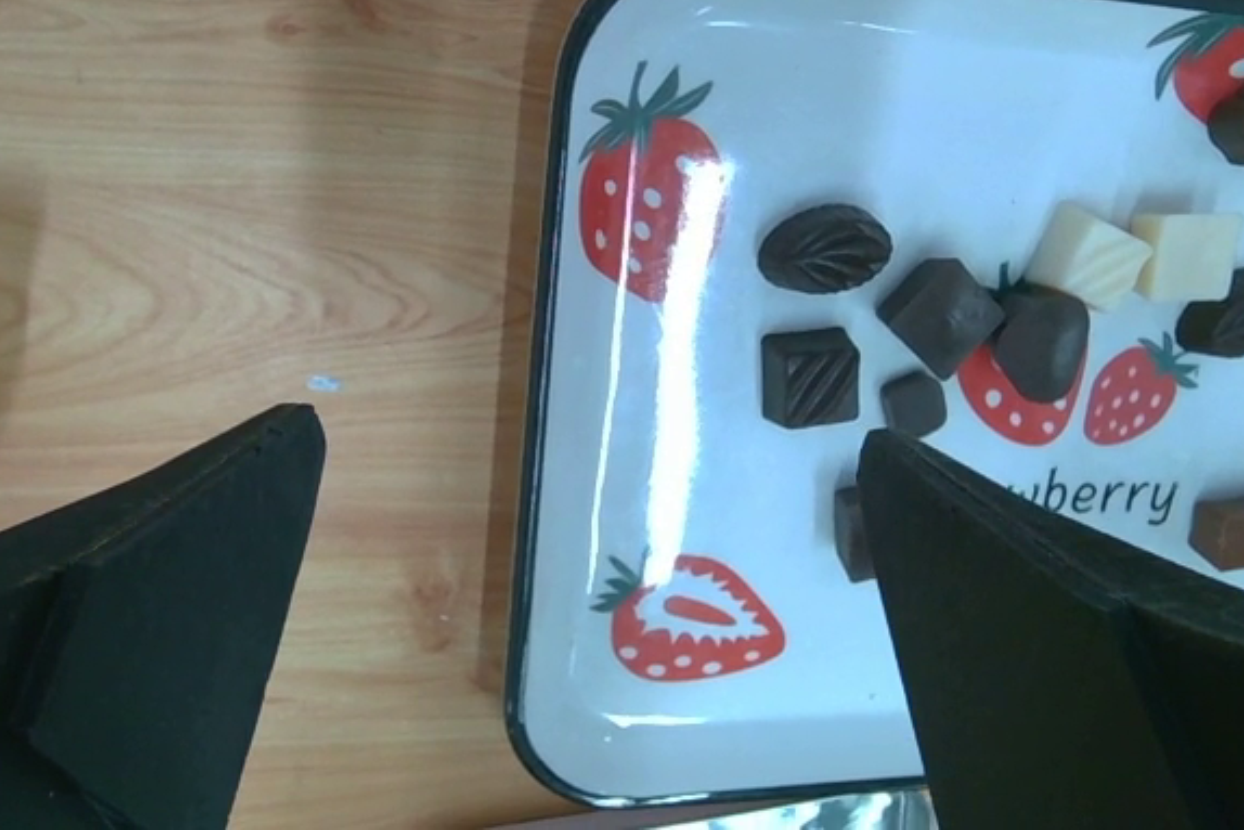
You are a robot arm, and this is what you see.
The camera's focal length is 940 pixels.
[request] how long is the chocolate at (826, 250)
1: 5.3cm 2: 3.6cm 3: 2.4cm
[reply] 2: 3.6cm
